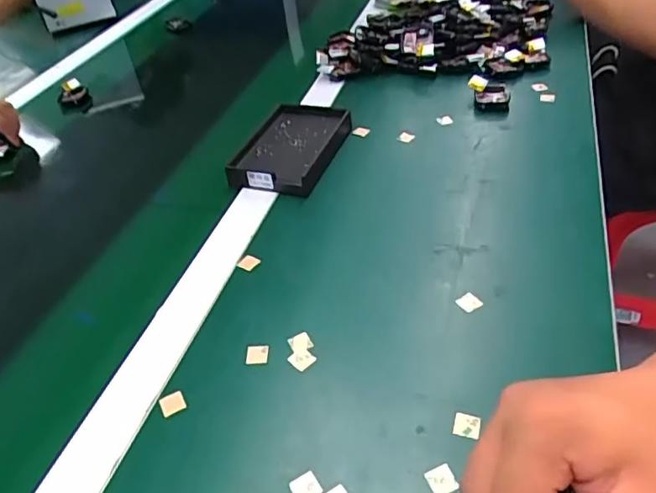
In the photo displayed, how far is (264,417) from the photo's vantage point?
0.365 meters

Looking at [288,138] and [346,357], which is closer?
[346,357]

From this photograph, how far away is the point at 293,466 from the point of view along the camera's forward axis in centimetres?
33.9

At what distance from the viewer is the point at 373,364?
1.274ft

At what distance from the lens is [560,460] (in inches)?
9.08

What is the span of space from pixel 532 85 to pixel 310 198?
334 mm

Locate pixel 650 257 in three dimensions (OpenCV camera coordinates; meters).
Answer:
(0.816, 0.027, 1.397)

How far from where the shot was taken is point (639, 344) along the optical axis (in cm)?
116.1

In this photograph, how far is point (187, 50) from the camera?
1443 mm

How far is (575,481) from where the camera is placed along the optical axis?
0.235 meters

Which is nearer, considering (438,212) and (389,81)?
(438,212)

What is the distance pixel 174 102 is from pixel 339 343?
143.8 centimetres

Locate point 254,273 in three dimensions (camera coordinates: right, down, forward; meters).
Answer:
(-0.063, 0.023, 0.472)

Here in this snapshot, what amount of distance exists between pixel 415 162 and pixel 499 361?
0.255m

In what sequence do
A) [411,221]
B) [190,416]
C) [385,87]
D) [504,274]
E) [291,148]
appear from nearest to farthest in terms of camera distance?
[190,416] < [504,274] < [411,221] < [291,148] < [385,87]

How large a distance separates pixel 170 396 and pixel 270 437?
0.261 ft

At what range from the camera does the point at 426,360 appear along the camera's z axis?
0.384 meters

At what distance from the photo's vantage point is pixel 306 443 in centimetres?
34.9

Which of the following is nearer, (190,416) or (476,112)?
(190,416)

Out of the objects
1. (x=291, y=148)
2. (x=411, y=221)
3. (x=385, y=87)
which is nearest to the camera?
(x=411, y=221)

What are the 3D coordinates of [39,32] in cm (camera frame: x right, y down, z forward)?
(-54.3, -40.2, 103.6)

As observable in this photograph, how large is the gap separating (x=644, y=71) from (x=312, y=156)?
24.87 inches

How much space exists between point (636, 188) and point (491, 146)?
462 millimetres
